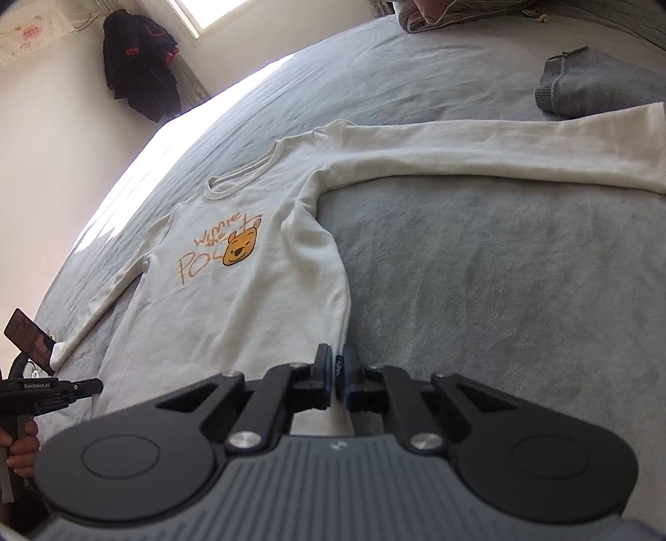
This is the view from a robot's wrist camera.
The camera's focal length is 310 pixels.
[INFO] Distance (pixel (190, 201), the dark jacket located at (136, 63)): 90.8 inches
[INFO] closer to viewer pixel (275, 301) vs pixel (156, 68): pixel (275, 301)
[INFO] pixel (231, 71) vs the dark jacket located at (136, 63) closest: the dark jacket located at (136, 63)
